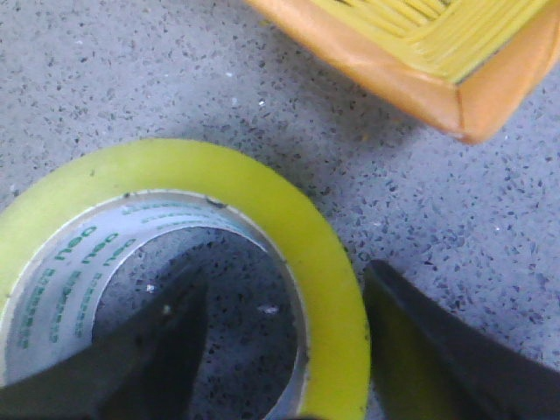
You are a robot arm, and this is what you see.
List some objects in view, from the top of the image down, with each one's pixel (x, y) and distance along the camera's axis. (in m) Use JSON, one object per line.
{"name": "orange and yellow basket", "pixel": [461, 67], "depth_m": 0.109}
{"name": "yellow tape roll", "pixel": [51, 218], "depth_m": 0.113}

